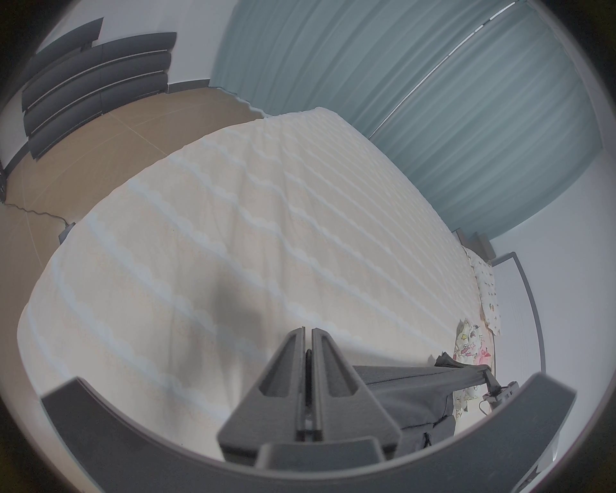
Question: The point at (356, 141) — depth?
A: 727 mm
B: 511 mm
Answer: A

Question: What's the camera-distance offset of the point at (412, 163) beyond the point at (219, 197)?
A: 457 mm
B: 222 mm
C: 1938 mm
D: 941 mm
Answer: D

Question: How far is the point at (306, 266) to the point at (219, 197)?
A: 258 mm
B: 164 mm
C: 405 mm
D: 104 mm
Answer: B

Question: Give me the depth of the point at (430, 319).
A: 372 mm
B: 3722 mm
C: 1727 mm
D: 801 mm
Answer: A

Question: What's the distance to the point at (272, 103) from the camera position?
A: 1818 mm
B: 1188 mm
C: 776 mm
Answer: B

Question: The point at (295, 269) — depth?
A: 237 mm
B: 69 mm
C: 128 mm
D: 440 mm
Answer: A

